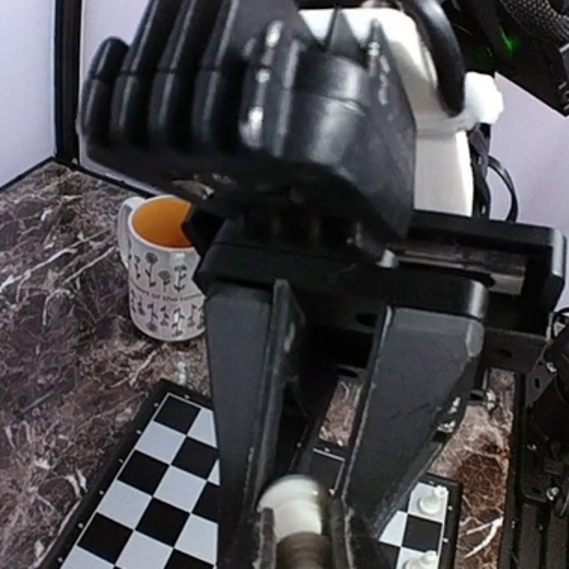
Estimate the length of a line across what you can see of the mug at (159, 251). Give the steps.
True size ≈ 13.7 cm
Opposite edges: (150, 199), (174, 340)
Size in the image = √((174 − 150)² + (340 − 199)²) = 143 px
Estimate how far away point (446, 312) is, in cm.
10.5
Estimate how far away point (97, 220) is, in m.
0.63
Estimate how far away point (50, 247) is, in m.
0.57
